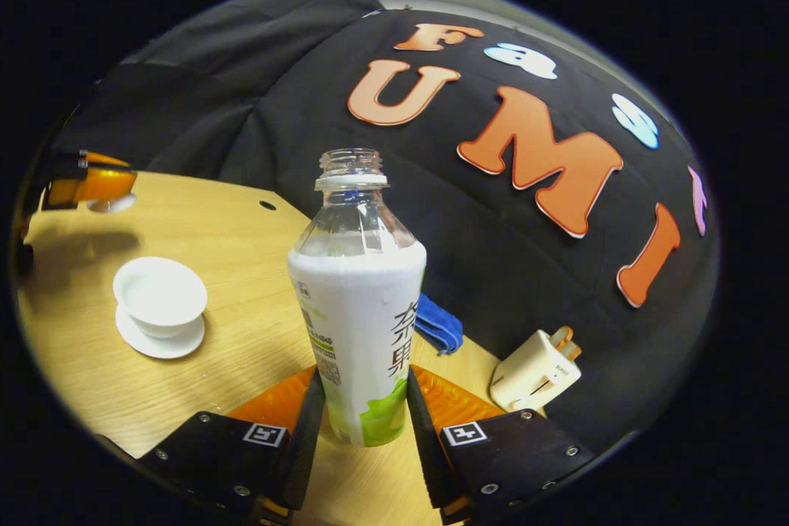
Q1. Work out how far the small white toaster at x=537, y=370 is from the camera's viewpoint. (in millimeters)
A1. 292 millimeters

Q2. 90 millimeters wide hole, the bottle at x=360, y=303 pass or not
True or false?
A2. true

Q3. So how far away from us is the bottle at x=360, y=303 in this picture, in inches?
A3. 3.2 inches

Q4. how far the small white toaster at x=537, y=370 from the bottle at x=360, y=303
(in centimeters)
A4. 41.6 centimeters

